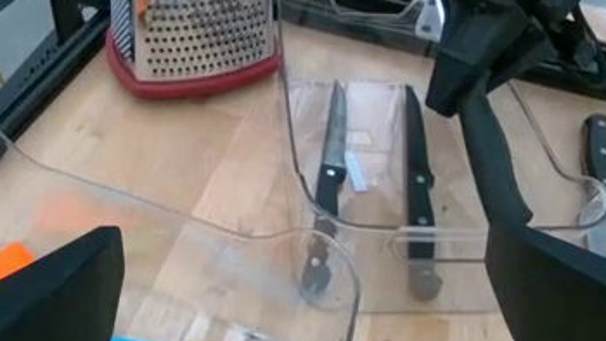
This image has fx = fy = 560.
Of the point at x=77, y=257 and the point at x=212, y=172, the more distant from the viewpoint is the point at x=212, y=172.
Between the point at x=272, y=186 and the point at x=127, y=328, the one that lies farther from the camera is the point at x=272, y=186.
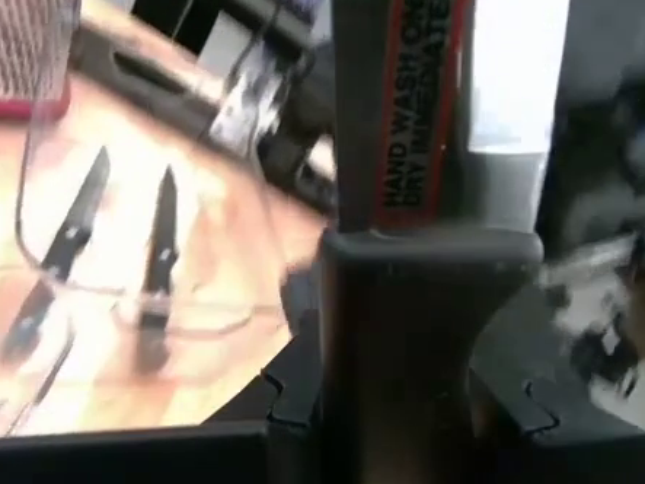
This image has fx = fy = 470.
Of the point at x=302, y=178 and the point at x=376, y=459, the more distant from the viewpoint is the point at x=302, y=178.
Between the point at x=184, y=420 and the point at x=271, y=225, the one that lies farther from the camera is the point at x=271, y=225.
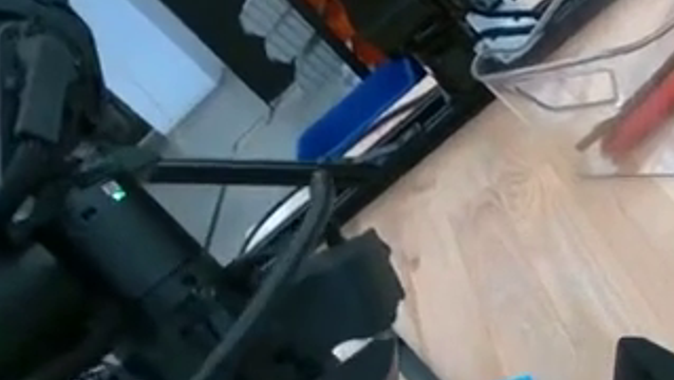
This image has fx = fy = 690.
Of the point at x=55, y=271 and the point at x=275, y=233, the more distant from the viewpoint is the point at x=275, y=233.
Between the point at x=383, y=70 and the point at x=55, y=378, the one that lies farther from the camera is the point at x=383, y=70.
